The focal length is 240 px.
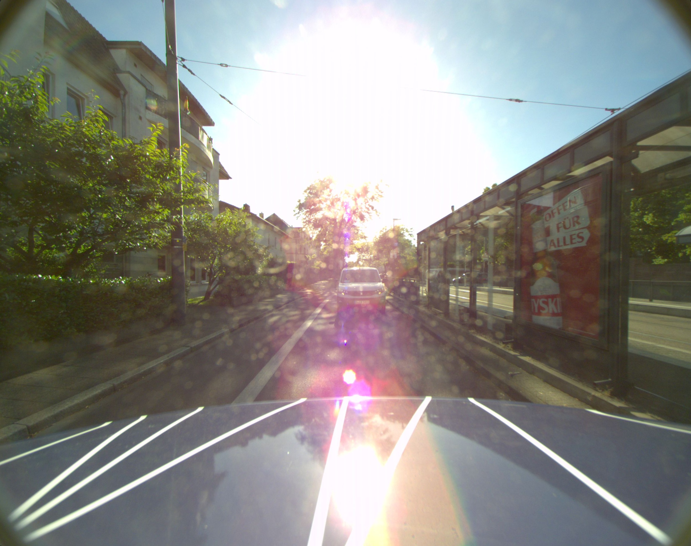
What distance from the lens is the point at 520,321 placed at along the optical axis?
3526mm

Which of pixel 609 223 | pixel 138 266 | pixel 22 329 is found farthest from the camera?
pixel 138 266

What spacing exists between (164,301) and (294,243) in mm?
41413

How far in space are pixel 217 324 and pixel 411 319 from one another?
6.01 m

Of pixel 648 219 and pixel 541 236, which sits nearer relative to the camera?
pixel 541 236

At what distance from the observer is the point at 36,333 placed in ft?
11.8

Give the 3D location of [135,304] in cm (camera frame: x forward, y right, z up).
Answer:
(518, -452, -61)

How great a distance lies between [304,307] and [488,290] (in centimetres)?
896

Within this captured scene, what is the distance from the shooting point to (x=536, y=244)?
327cm

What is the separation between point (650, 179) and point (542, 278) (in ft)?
7.42

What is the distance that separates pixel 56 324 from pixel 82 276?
3933 millimetres

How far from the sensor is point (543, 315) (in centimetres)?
315

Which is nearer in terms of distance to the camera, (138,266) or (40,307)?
(40,307)

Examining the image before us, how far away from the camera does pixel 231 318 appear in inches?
326

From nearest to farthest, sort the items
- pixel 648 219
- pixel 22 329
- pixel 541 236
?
pixel 541 236
pixel 22 329
pixel 648 219

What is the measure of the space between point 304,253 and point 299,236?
727 centimetres

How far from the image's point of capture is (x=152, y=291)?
5889mm

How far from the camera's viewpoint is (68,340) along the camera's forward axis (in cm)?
403

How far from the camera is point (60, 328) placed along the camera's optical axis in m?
3.96

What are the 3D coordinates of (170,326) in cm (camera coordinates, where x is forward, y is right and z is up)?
(628, -457, -133)

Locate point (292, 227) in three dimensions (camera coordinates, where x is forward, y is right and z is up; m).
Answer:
(49.41, -11.06, 9.86)

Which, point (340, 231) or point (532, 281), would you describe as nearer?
point (532, 281)

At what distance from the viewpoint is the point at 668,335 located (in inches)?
258
